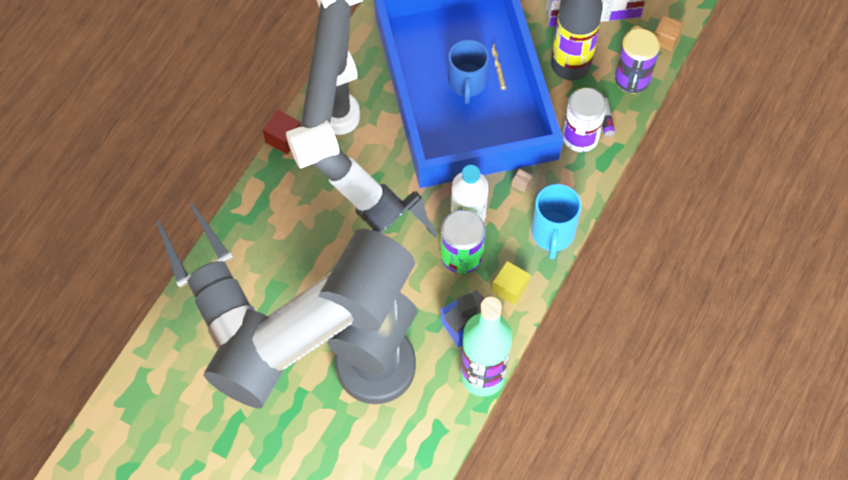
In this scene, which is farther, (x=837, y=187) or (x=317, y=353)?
(x=837, y=187)

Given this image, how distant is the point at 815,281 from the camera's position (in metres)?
3.338

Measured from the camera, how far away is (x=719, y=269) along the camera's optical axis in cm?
335.1

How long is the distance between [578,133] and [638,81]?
17.1 centimetres

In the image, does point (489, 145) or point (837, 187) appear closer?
point (489, 145)

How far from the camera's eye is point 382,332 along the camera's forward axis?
210.2 centimetres

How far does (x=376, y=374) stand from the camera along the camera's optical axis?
7.405 ft

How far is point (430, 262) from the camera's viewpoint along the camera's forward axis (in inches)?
95.32

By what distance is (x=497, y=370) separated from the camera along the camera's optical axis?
7.267 ft

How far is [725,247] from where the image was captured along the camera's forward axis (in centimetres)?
337.6

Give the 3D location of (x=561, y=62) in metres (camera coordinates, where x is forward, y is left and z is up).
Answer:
(2.540, -0.253, 0.326)

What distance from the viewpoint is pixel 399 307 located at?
7.030 feet

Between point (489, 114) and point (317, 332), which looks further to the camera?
point (489, 114)

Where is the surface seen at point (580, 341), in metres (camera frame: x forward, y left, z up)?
(3.271, -0.370, -0.240)

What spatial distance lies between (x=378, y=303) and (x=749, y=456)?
149.6 cm

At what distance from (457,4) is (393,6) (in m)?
0.129

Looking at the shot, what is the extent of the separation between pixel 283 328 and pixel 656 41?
2.992ft
